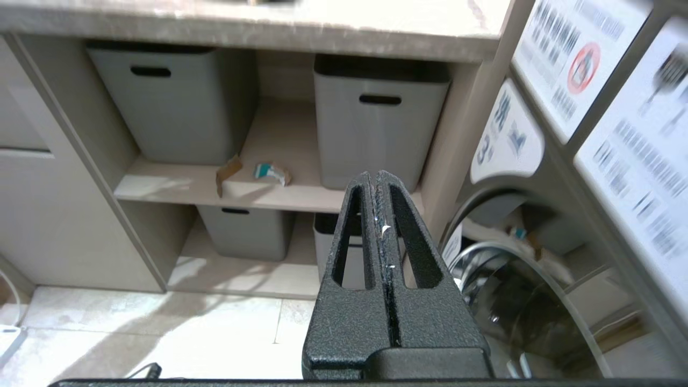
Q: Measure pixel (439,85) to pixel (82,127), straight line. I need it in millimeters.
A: ~680 mm.
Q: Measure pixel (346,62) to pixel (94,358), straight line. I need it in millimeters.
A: ~1013 mm.
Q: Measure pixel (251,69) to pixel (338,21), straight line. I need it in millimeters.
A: ~530 mm.
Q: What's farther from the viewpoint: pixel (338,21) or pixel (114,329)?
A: Pixel (114,329).
